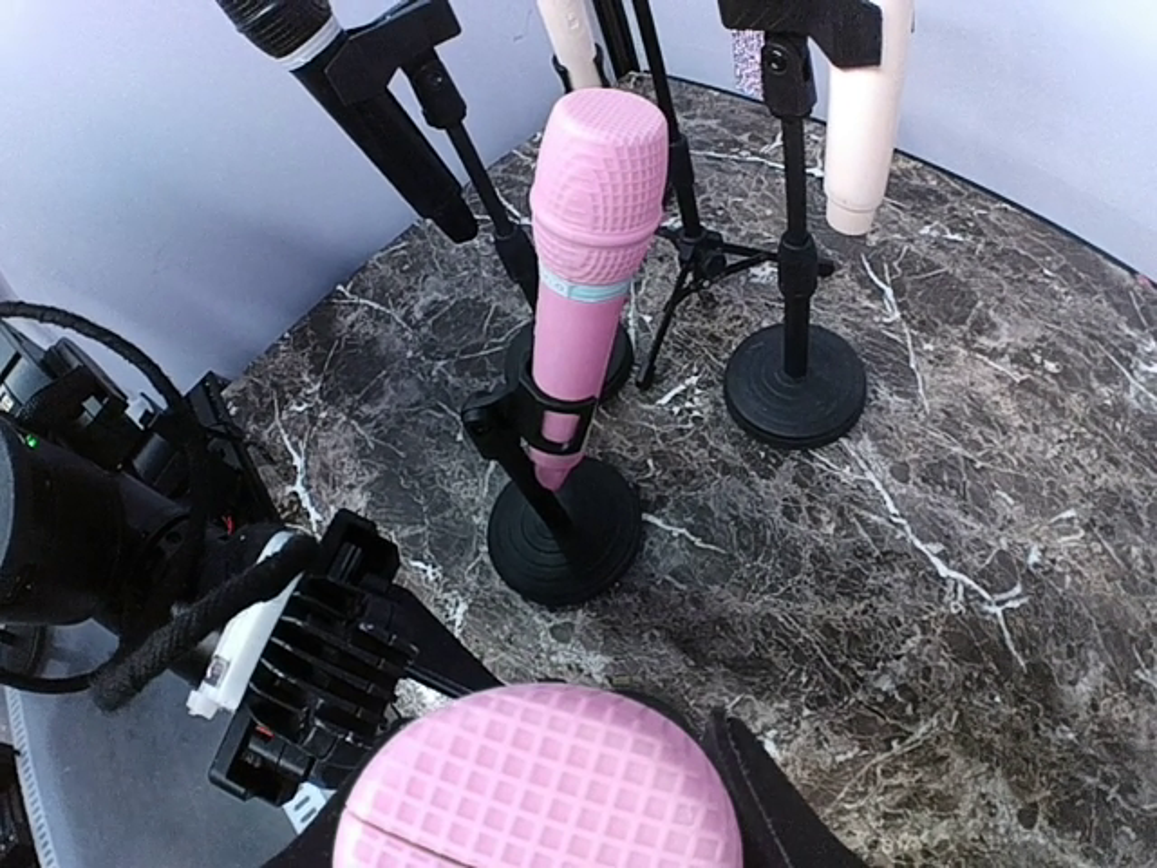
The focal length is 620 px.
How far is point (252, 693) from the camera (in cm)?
10.9
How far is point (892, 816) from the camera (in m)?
0.278
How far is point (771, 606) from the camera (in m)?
0.370
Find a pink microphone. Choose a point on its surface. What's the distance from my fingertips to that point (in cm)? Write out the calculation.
Where the fingertips would meet: at (564, 749), depth ≈ 9.4 cm
Pink microphone: at (601, 179), depth ≈ 17.5 cm
Ahead = object depth − fingertip depth = 17.5 − 9.4 = 8.1 cm
Right of the fingertips ≈ 1.1 cm
Down from the fingertips ≈ -12.8 cm
Total distance = √(ahead² + right² + down²) = √(8.1² + 1.1² + (-12.8)²) = 15.2 cm
